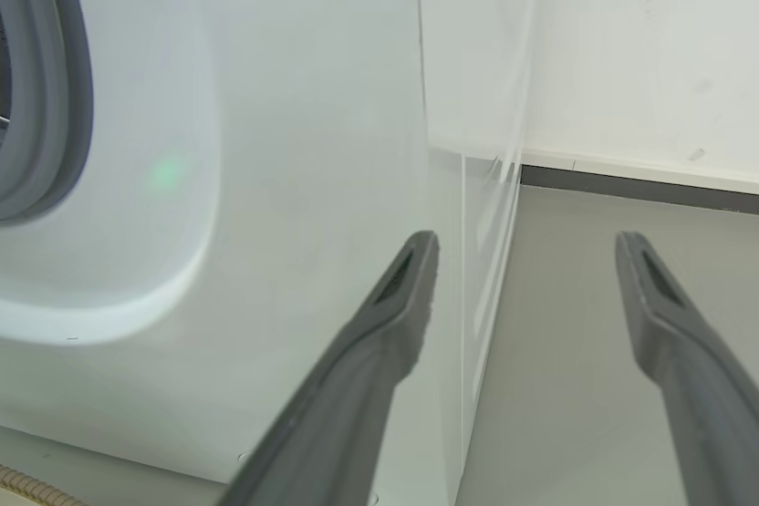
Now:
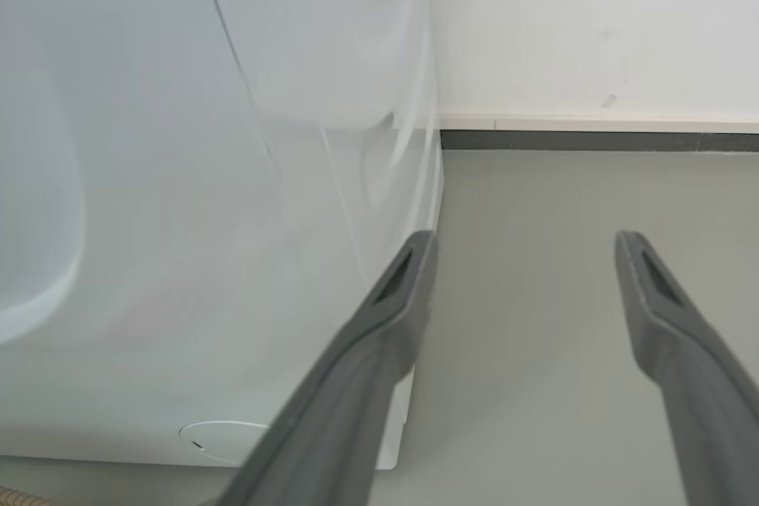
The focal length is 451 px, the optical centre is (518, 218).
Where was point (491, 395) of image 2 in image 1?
[550, 453]
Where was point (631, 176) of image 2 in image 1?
[712, 235]
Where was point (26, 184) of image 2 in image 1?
[157, 182]
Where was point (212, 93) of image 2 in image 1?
[385, 118]
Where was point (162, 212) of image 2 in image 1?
[295, 232]
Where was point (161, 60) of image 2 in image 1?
[342, 78]
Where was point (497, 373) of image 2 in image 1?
[559, 430]
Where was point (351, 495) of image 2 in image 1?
on the gripper
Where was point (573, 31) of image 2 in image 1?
[670, 81]
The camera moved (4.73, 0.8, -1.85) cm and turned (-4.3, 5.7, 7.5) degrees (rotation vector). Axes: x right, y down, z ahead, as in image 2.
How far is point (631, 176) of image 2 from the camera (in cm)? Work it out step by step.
Match in image 1: (712, 235)
Lens distortion: small
Corrected for the turn = (712, 235) rotated by (4.3, -5.7, -7.5) degrees = (660, 179)
Shift in x = 660 - 631 = 29 px
Pixels from centre = 660 - 518 = 142 px
Depth = (focal length × move right - pixels from centre × move ahead) / shift = (451 × 4.73 - 142 × (-1.85)) / 29 = (2133.23 - (-262.7)) / 29 = 2395.93 / 29 = 82.6 cm
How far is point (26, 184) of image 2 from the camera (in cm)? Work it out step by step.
Match in image 1: (157, 182)
Lens distortion: too large to triangulate
Depth by eye ≈ 20.9 cm
